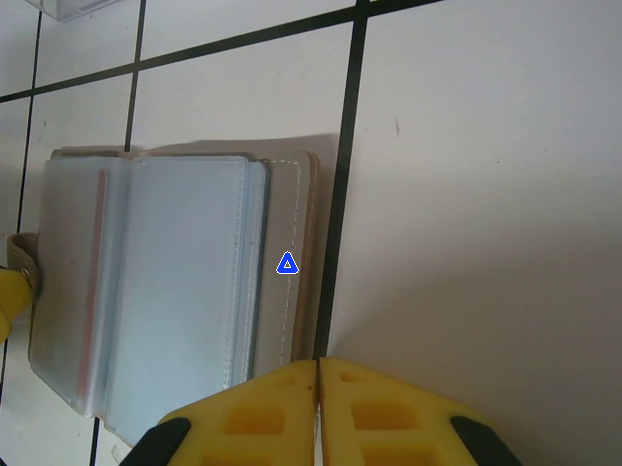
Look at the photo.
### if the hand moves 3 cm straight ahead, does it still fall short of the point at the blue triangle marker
no

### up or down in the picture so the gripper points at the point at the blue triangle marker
Go up.

